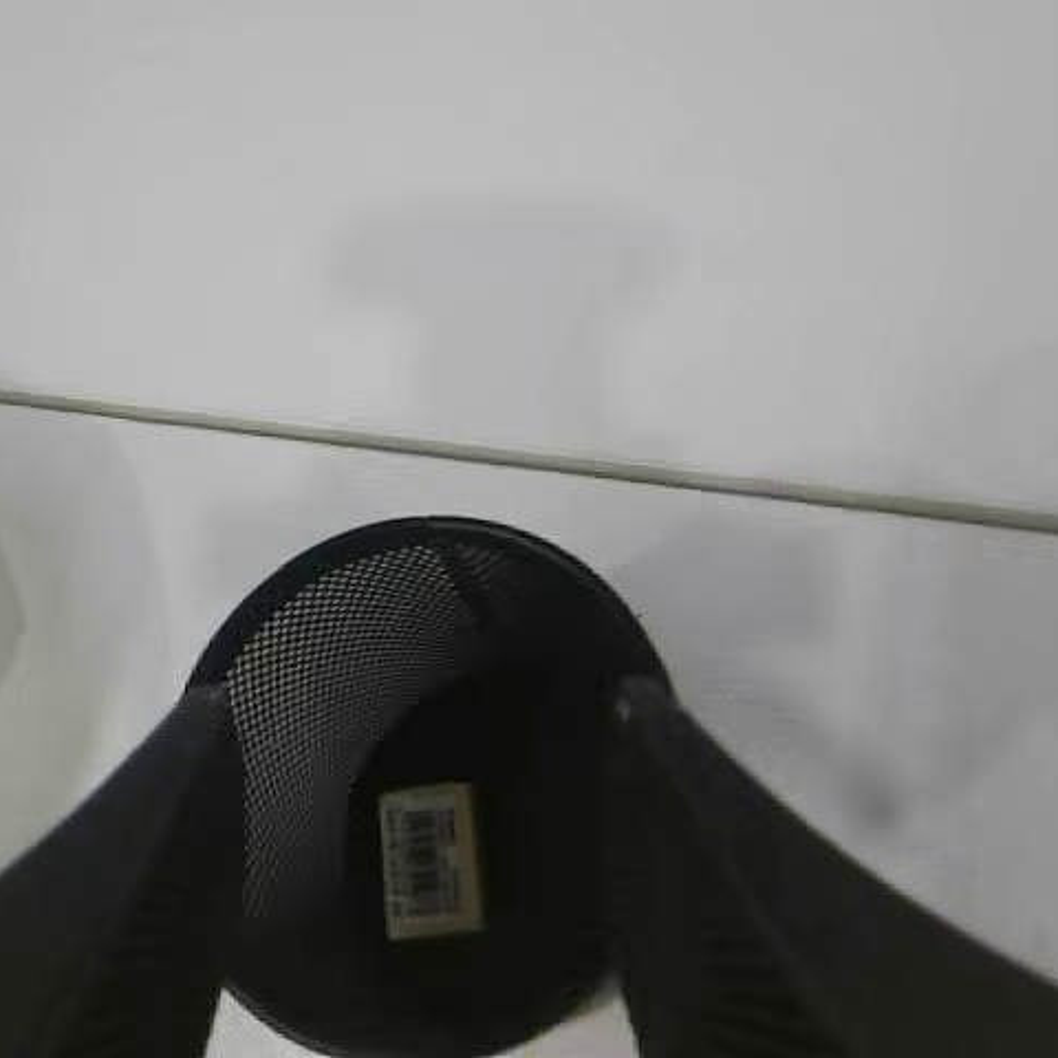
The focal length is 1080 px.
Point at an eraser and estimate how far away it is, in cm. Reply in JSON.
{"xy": [433, 858], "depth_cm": 24.9}
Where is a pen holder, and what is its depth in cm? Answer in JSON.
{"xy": [375, 638], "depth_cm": 22.1}
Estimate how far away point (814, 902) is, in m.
0.076
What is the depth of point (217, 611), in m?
0.300
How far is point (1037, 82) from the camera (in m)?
0.300
